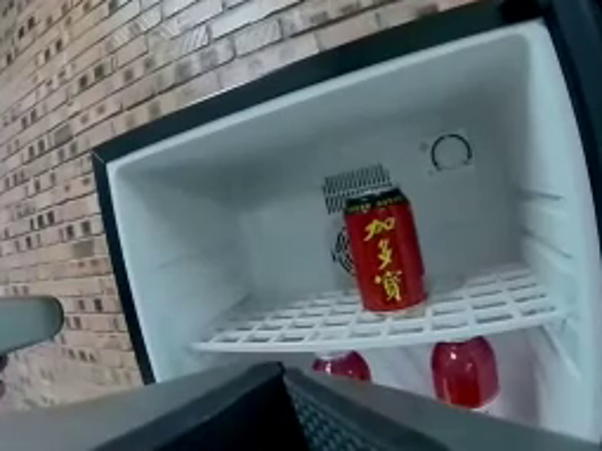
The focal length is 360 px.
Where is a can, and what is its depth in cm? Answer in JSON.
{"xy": [383, 251], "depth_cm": 30.0}
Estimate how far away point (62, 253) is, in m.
1.023
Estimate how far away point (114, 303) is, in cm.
94.3
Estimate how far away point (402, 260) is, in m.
0.299
